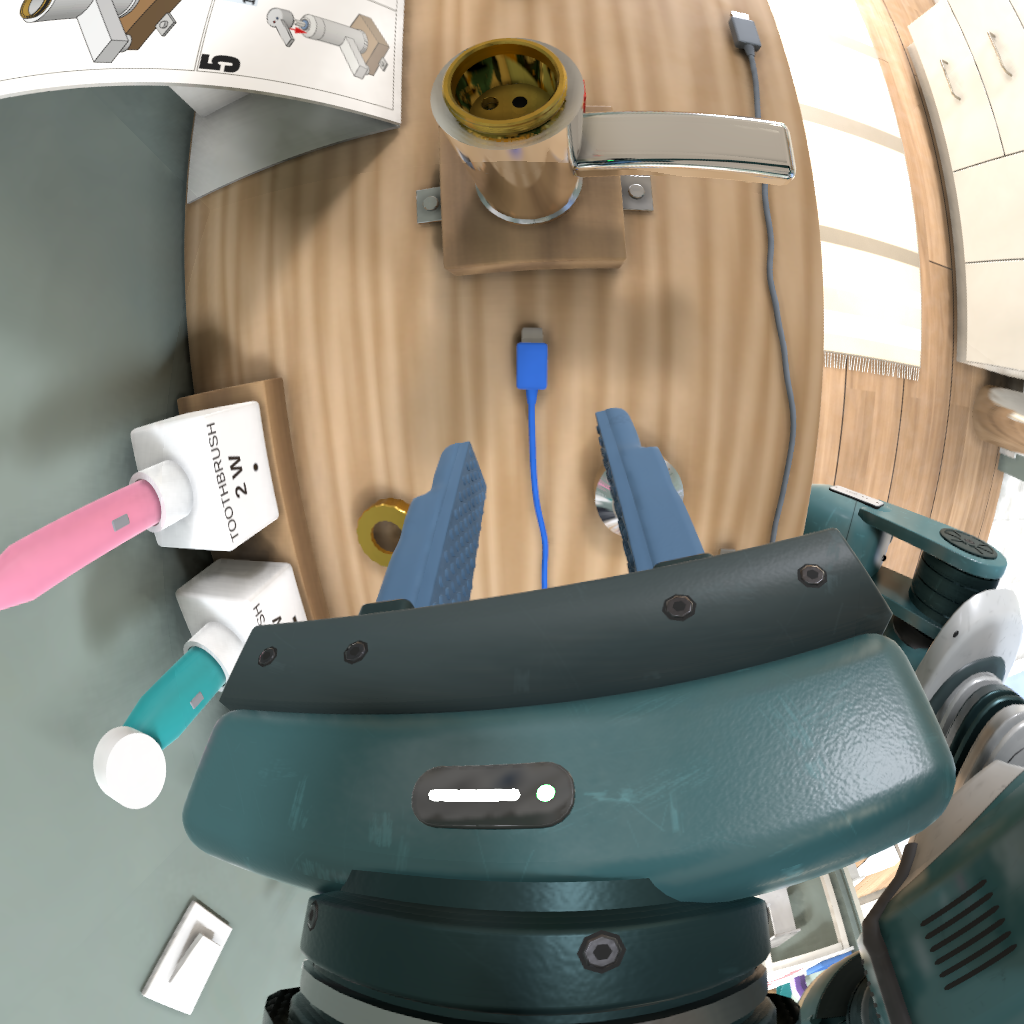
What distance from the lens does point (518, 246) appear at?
210 mm

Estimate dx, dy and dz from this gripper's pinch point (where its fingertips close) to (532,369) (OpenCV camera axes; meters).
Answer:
(0.003, -0.062, 0.100)

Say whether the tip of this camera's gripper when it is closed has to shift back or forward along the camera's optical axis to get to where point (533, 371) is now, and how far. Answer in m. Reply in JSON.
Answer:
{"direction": "forward", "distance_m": 0.101}

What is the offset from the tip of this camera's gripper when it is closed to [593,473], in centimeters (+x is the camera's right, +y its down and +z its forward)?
(4.3, -0.4, 12.9)

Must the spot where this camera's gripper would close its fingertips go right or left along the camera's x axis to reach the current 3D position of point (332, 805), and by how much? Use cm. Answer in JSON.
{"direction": "left", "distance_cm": 3.2}

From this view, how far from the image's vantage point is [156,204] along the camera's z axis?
0.21m

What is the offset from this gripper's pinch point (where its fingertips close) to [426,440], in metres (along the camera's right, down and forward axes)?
(-0.065, -0.026, 0.134)

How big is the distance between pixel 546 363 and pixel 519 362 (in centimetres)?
1.6

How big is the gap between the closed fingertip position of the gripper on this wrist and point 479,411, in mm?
133

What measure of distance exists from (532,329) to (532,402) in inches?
1.73

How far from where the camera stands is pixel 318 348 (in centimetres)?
26.9

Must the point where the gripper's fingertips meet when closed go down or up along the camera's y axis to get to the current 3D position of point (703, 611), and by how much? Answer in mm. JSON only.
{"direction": "down", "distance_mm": 34}

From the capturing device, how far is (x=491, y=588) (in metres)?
0.32

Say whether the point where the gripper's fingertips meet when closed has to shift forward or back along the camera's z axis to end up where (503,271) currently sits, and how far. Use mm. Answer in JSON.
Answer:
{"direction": "forward", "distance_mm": 87}

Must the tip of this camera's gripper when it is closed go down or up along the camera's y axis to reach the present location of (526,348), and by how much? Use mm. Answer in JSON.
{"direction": "up", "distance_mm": 74}

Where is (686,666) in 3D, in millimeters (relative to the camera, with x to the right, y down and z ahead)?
(22, 19, 50)

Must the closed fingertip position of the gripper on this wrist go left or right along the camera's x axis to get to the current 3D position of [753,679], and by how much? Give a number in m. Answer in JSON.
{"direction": "right", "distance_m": 0.020}

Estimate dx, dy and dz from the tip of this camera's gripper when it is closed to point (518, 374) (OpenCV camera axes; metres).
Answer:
(-0.005, -0.060, 0.102)

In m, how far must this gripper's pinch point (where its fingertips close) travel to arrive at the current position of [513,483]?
0.14

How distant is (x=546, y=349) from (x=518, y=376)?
0.075ft
